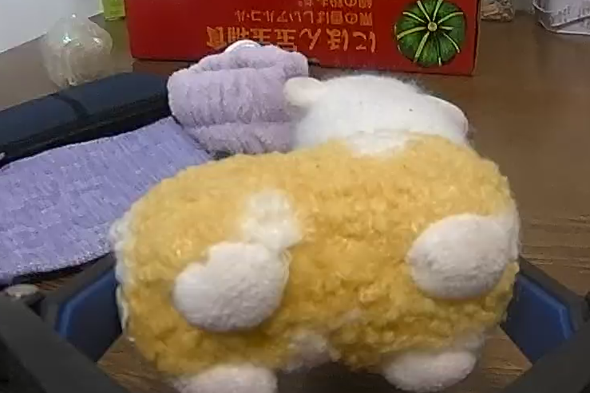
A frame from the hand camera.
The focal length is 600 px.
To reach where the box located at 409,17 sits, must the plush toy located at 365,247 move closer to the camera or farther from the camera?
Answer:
farther
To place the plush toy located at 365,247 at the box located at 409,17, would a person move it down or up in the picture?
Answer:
up
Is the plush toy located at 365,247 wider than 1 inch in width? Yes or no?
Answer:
yes
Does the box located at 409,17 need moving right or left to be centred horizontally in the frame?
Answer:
left
